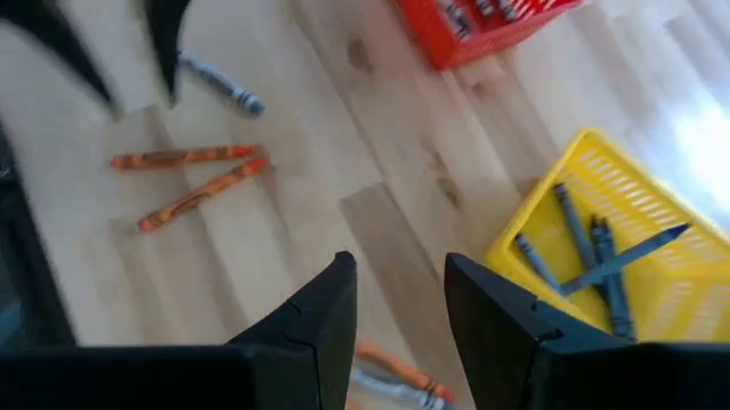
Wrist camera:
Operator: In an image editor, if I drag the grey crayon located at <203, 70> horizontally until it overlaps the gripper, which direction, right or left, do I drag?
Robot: right
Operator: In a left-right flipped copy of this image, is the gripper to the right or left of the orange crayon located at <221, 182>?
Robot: left
